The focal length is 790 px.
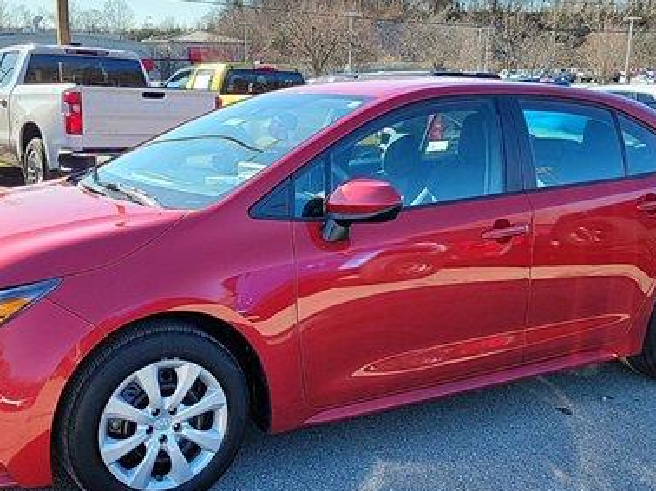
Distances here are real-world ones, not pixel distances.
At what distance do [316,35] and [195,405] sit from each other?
1883 inches

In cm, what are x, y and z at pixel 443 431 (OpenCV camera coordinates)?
(54, 87, 371)

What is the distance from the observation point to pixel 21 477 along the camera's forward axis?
8.84 ft

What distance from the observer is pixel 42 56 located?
34.0 ft

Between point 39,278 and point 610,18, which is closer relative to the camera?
point 39,278

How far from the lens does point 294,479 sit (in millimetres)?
3219

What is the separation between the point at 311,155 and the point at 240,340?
81 cm

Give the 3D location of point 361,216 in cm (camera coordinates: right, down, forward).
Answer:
(13, -11, 305)

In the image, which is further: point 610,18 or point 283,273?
point 610,18

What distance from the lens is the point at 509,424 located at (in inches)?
150

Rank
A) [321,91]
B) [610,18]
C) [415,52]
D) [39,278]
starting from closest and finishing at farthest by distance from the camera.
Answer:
[39,278] < [321,91] < [415,52] < [610,18]

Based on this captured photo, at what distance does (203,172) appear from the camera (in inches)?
138

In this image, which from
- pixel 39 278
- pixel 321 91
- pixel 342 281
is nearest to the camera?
pixel 39 278

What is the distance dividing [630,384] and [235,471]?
2.36m

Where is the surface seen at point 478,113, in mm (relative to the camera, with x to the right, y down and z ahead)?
(699, -614, 3766)

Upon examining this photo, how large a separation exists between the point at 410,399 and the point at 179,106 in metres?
6.85

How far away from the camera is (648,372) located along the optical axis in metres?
4.45

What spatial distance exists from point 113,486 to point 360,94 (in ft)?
6.60

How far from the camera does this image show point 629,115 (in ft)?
14.0

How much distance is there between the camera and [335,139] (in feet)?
10.9

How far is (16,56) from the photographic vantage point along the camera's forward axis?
1067cm

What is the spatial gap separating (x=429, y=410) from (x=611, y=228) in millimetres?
1282
